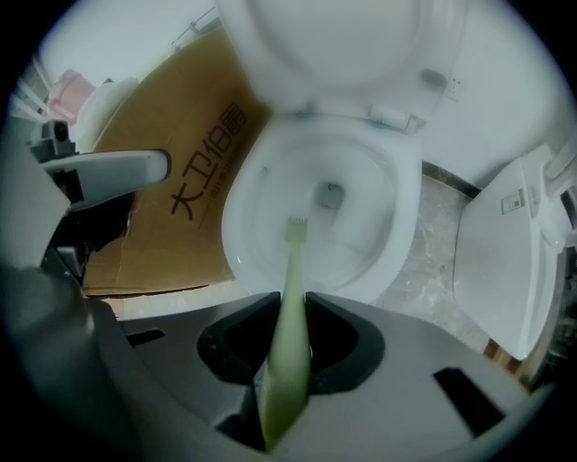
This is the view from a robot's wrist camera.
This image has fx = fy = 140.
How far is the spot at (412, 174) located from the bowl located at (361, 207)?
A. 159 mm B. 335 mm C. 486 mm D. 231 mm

A. 159 mm

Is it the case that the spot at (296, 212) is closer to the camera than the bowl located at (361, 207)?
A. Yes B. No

B. No

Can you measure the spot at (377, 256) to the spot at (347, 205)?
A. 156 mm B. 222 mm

B. 222 mm

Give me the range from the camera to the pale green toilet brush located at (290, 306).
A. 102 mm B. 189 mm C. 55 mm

A. 102 mm

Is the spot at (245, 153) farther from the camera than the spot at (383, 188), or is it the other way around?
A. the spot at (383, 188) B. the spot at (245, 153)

B. the spot at (245, 153)

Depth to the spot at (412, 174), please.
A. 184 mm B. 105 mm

A. 184 mm

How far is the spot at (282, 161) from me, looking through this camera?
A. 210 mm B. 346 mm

B. 346 mm

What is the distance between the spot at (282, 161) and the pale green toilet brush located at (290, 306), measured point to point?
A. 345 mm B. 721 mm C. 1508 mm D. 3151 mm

A. 345 mm

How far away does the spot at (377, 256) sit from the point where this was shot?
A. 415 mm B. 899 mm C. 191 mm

C. 191 mm

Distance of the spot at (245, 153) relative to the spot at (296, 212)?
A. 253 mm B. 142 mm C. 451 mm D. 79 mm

A. 253 mm

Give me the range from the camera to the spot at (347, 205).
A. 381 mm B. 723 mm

A. 381 mm

